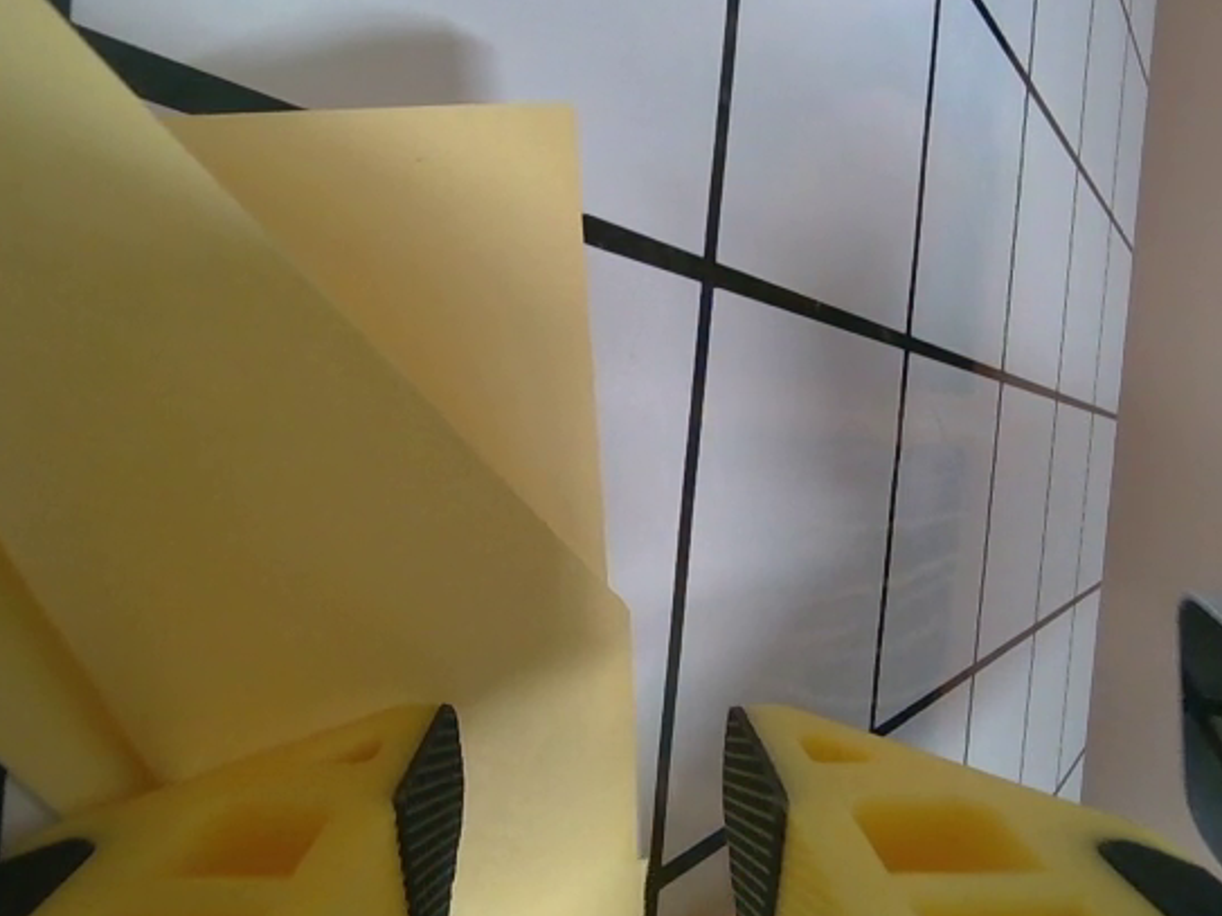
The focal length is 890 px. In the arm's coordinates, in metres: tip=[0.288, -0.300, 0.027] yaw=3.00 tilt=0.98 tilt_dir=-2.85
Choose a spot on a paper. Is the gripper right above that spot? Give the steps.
Paper: pixel (268, 460)
Where the gripper would land: (464, 700)
Offset right in the picture ~ -0.025 m
Offset up in the picture ~ 0.032 m
Picture right, in the arm's axes = (cos(yaw), sin(yaw)) = (cos(3.00), sin(3.00)) = (-0.990, 0.141)
Picture up, in the arm's axes = (-sin(yaw), cos(yaw)) = (-0.141, -0.990)
Move = offset right * picture right + offset up * picture up = -0.025 * (-0.990, 0.141) + 0.032 * (-0.141, -0.990) = (0.020, -0.035) m
Goal = tip + move = (0.288, -0.300) + (0.020, -0.035) = (0.308, -0.335) m
Distance to move = sqrt(0.020**2 + (-0.035)**2) = 0.040 m
Lined up (within 0.02 m)? 0.040 >= 0.02, so no
